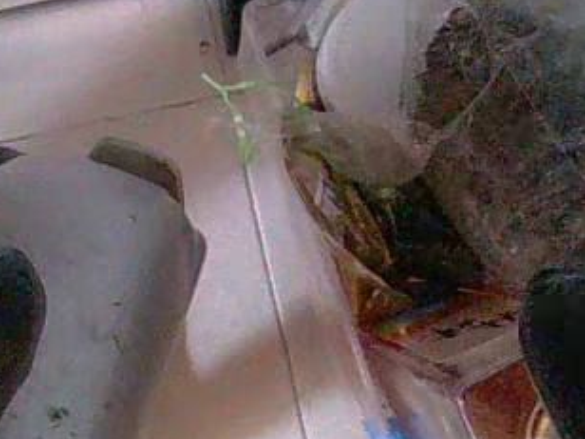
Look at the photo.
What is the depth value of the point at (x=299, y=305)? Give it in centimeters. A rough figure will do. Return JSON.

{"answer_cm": 58}

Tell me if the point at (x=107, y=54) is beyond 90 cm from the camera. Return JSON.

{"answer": false}

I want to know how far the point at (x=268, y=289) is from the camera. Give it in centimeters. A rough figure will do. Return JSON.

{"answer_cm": 58}

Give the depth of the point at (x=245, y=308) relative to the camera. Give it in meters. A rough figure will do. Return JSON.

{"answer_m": 0.58}

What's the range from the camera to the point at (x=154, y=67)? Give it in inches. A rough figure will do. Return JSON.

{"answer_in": 21}

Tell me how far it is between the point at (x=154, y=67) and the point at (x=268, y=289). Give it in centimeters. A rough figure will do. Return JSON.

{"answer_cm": 18}

